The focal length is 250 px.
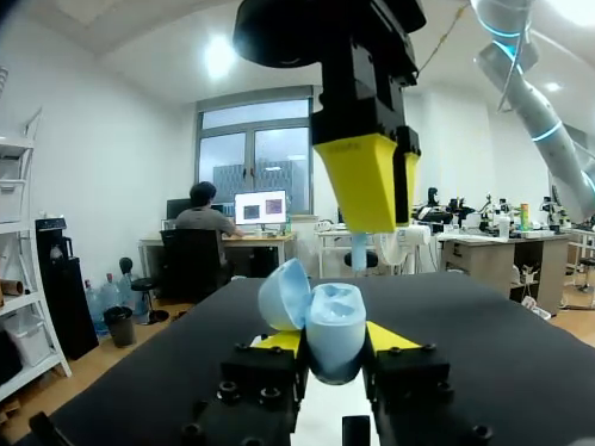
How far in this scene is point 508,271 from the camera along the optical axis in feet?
3.771

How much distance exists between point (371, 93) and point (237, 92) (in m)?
3.301

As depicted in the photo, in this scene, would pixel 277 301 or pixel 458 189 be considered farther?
pixel 458 189

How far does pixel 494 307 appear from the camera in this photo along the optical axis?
34.8 centimetres

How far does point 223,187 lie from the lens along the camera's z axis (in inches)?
125.40

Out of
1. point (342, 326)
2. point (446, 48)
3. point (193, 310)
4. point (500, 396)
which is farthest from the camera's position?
point (446, 48)

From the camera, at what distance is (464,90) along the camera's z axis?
2264 mm

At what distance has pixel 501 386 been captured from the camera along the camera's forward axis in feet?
0.507

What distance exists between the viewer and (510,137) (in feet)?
7.144

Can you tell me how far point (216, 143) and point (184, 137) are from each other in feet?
1.636

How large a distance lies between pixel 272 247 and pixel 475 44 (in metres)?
2.734

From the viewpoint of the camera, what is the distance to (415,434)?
4.4 cm

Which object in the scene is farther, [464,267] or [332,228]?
[332,228]

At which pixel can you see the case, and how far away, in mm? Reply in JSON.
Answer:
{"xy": [334, 322], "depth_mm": 95}

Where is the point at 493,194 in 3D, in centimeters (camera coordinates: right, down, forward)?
(225.4, -35.2, 226.4)

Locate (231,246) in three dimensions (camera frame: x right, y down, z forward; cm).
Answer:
(-57.8, 19.9, 214.6)

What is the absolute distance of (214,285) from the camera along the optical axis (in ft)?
5.418

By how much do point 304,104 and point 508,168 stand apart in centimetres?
270.9
